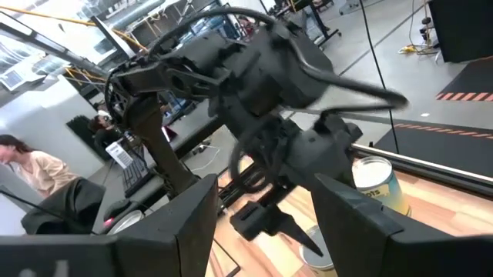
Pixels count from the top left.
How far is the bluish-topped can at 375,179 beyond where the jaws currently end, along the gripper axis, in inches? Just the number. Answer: 9.1
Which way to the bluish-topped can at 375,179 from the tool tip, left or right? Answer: right
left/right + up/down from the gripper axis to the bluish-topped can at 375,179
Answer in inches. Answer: right by 7.3, down by 5.1
